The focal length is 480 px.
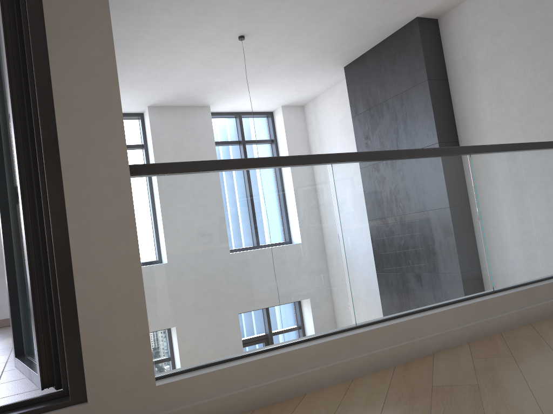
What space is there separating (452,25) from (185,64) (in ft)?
10.4

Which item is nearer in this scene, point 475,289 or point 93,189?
point 93,189

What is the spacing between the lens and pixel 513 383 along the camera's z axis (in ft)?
6.26

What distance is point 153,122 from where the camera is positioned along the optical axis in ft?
23.9

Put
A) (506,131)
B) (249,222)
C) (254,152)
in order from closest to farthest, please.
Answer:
1. (249,222)
2. (506,131)
3. (254,152)

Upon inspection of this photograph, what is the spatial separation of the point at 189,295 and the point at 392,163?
1.33 metres

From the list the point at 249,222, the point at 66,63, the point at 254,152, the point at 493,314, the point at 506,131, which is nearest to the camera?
the point at 66,63

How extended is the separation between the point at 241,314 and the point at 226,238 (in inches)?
13.7

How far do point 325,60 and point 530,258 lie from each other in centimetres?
420

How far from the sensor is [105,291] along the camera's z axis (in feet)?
6.04

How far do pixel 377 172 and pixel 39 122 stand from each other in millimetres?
1652

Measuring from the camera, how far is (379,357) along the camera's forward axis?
2329 millimetres

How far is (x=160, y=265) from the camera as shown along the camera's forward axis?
203 centimetres

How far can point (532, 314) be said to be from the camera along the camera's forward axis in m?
2.84

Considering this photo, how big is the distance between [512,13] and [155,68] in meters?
3.99

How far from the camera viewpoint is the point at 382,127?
244 inches

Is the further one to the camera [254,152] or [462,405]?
[254,152]

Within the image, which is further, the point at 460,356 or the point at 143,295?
the point at 460,356

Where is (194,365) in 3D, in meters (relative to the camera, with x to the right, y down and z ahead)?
(-0.35, 0.68, 2.04)

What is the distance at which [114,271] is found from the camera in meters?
1.86

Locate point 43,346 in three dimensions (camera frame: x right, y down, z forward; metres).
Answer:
(-0.93, 0.56, 1.91)

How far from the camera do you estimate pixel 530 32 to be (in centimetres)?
462

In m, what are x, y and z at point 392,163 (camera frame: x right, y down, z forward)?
(0.64, -0.24, 2.65)
